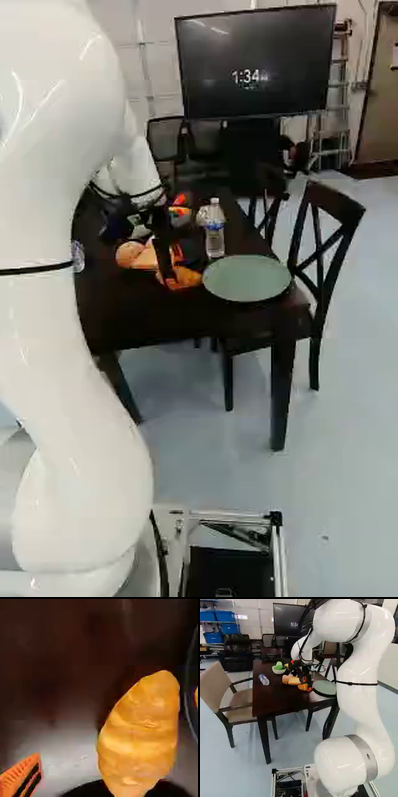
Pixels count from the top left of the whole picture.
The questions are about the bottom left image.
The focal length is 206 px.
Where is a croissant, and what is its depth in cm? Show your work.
Pixel: (141, 736)
Opposite edges: (99, 734), (177, 738)
Size in pixels = √((177 - 99)² + (738 - 734)²) = 78 px
Physical size ≈ 6.5 cm
Depth = focal length × physical size / size in pixels = 206 × 6.5 / 78 = 17.2 cm
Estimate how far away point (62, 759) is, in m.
0.207
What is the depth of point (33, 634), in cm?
14.8
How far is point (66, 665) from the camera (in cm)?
16.2
